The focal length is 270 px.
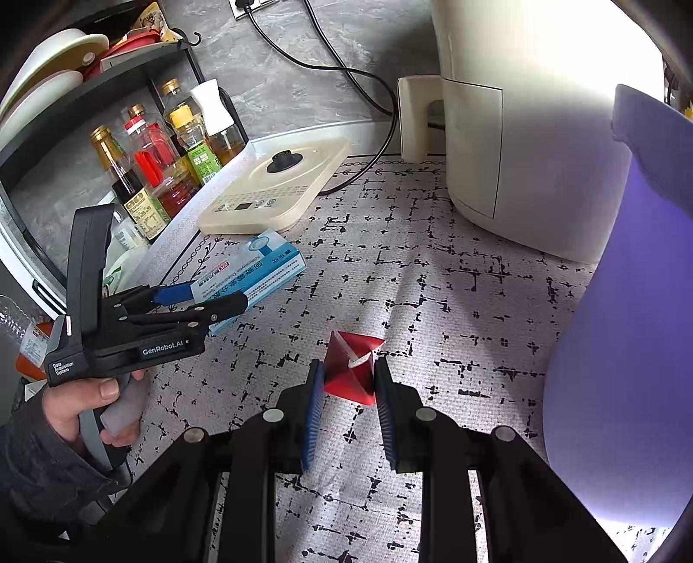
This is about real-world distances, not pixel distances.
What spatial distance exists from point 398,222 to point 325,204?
0.323 ft

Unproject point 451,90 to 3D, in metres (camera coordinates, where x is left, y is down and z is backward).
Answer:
(-0.079, -0.157, -0.145)

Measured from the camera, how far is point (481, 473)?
60 mm

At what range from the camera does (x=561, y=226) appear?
15.2cm

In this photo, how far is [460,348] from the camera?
0.535 ft

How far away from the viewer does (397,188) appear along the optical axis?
294mm

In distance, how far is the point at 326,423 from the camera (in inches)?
5.93

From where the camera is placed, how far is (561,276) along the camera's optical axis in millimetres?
172

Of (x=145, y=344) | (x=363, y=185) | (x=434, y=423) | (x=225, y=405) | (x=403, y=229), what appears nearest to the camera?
(x=434, y=423)

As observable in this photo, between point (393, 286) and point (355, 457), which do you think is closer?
point (355, 457)

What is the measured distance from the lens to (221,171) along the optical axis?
1.263 ft

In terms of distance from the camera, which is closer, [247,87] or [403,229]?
[403,229]

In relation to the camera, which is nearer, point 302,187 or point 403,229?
point 403,229

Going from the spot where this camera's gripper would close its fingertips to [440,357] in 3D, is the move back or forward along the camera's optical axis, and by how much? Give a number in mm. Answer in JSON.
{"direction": "forward", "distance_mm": 34}

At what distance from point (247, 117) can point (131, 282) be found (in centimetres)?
35.5

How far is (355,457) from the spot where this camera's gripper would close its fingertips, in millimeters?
58

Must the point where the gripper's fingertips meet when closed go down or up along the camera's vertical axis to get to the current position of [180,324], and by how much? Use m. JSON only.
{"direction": "up", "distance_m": 0.020}

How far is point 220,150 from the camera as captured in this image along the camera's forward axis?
0.375m

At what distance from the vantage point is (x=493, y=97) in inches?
4.60

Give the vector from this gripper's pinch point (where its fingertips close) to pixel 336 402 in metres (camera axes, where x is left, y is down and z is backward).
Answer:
(0.007, 0.030, -0.029)

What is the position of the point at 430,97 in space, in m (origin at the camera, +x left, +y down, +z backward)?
(-0.085, -0.204, -0.205)

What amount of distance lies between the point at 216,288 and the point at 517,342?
245 mm

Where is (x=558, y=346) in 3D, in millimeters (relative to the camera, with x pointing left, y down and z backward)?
(-134, 32, -128)

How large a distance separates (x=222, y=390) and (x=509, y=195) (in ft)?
0.880

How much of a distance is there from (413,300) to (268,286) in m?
0.120

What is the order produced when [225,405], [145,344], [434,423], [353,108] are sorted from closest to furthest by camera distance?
[434,423] < [145,344] < [225,405] < [353,108]

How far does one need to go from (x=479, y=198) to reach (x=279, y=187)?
0.761 feet
